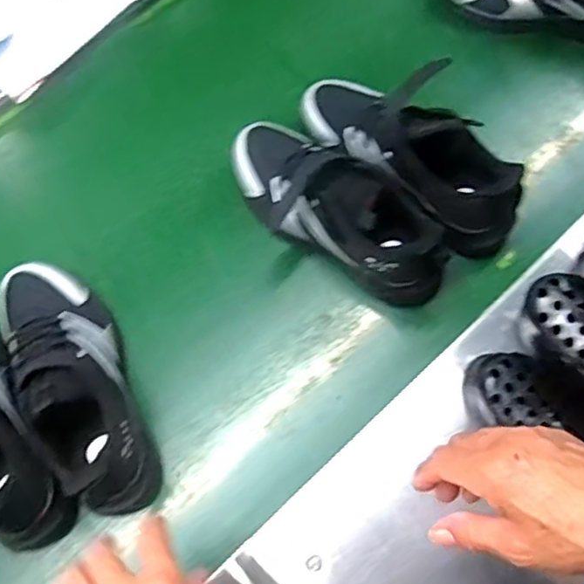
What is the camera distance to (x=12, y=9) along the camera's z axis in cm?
79.4

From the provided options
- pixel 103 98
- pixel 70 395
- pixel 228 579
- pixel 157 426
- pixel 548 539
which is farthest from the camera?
pixel 103 98

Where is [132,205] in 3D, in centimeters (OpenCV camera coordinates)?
(-18.5, -10.0, 76.3)

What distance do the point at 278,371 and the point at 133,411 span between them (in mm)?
150

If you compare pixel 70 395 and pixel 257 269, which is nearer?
pixel 70 395

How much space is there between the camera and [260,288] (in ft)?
2.32

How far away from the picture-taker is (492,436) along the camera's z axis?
15.90 inches

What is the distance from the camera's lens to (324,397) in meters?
0.67

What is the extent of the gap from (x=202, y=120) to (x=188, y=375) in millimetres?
343

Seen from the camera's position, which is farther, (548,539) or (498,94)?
(498,94)

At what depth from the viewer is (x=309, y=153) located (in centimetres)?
68.1

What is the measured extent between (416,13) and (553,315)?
19.16 inches

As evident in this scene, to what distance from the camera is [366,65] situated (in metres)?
0.83

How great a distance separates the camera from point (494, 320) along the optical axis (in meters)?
0.67

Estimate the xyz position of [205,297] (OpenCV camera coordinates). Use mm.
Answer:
(-93, 6, 709)

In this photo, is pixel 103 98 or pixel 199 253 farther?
pixel 103 98

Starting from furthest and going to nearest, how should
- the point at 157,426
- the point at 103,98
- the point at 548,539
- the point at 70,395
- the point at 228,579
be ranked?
the point at 103,98 → the point at 228,579 → the point at 157,426 → the point at 70,395 → the point at 548,539

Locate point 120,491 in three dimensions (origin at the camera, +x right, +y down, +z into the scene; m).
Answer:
(-0.151, 0.177, 0.580)

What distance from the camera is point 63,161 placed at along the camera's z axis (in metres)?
0.79

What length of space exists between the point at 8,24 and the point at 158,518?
0.63 m

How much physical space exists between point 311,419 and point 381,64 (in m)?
0.46

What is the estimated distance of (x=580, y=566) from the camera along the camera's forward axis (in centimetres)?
33.7

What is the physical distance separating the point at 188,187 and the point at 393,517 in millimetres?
430
